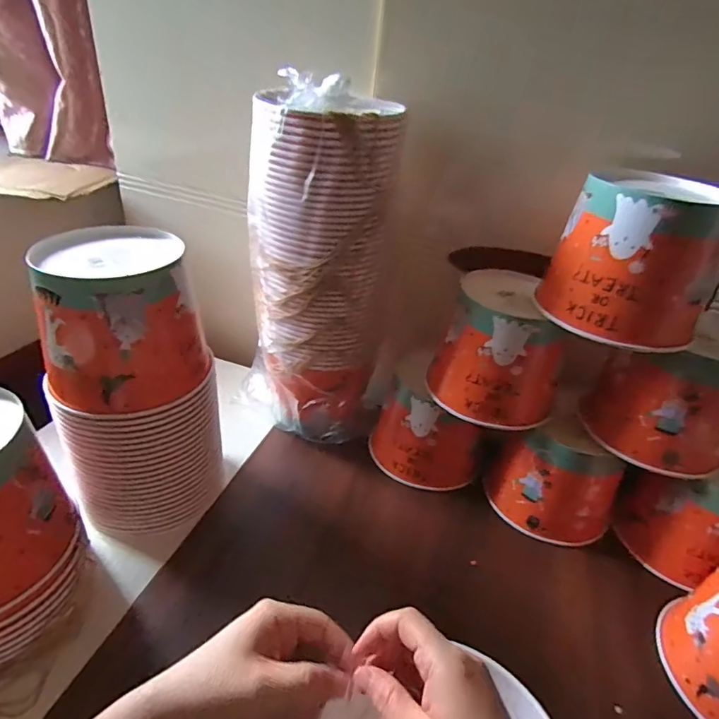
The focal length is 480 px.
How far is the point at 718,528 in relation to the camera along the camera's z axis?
1.706 feet

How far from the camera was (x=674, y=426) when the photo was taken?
0.49 m

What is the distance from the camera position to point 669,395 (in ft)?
1.66

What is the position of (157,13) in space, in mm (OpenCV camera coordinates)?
(-348, -595, 831)

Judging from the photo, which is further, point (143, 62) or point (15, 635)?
point (143, 62)

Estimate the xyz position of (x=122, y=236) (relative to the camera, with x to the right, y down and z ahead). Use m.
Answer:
(-0.243, -0.126, 0.496)

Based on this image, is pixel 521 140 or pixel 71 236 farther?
pixel 521 140

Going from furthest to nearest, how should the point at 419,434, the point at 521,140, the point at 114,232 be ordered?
the point at 521,140, the point at 419,434, the point at 114,232

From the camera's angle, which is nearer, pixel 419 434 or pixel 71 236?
pixel 71 236

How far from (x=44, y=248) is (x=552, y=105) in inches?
34.80

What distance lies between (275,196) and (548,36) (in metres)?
0.67

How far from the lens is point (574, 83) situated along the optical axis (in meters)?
0.87

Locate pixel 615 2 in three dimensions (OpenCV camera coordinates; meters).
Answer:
(0.418, -0.583, 0.790)

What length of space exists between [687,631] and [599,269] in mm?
363

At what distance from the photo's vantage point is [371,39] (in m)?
0.61

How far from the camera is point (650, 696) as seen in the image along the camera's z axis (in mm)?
460

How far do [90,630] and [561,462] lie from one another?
0.51 meters

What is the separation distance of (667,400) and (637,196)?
0.721 feet

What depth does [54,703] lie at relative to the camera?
0.41 meters

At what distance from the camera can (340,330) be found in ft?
1.98

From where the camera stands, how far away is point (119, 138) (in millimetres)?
866

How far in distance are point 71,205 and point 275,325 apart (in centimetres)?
53.2

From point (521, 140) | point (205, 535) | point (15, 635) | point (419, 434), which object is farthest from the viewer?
point (521, 140)
